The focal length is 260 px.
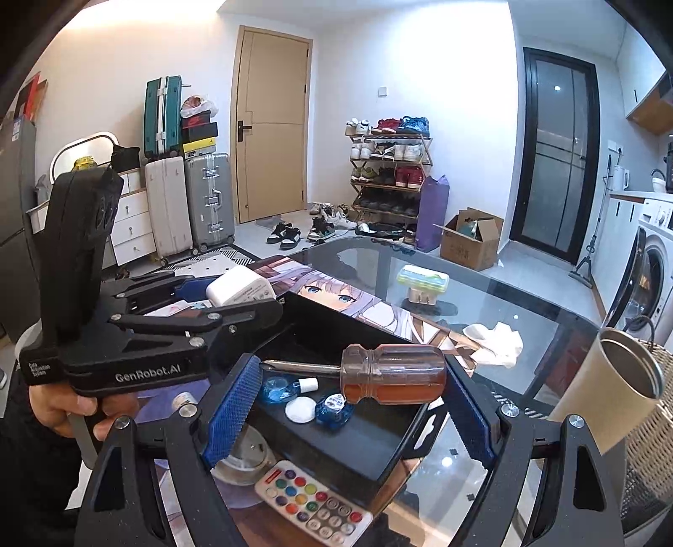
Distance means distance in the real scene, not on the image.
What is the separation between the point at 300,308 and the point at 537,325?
38.8 cm

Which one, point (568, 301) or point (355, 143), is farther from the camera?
point (355, 143)

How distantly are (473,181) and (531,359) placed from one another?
179.3 centimetres

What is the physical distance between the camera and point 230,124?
1.846m

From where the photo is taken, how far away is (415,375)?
0.330 feet

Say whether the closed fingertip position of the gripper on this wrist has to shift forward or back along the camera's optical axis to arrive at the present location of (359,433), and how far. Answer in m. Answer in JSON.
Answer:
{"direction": "forward", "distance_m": 0.072}

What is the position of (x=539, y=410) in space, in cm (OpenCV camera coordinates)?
(21.5, 13.5, 20.9)

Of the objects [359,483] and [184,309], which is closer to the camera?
[359,483]

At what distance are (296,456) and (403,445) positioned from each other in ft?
0.243

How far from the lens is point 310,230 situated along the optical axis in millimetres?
2052

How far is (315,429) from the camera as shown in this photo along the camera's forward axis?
7.95 inches

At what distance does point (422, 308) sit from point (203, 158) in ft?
5.974

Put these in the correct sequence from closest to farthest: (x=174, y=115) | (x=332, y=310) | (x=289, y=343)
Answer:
1. (x=332, y=310)
2. (x=289, y=343)
3. (x=174, y=115)

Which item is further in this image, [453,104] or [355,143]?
[355,143]

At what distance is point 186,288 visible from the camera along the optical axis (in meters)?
0.173

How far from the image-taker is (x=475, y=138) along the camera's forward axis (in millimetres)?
1493

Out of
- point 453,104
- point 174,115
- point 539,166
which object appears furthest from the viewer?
point 539,166

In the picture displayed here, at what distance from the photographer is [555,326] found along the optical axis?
0.349 metres

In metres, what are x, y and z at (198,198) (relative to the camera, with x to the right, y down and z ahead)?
(-1.073, -0.666, 1.537)

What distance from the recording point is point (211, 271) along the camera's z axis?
4.762 ft

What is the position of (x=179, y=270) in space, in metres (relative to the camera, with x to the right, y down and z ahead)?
(-1.127, -0.141, 1.455)

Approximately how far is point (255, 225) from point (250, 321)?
8.044ft

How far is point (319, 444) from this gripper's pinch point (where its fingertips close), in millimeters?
113

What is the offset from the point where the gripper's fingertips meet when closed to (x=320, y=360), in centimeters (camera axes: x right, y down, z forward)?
(-3.2, 3.8, 14.3)

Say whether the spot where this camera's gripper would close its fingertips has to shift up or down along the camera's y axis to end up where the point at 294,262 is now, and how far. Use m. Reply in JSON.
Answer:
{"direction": "up", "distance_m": 0.094}

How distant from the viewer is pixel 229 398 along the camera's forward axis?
7.9 cm

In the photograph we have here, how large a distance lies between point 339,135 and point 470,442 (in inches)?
109.62
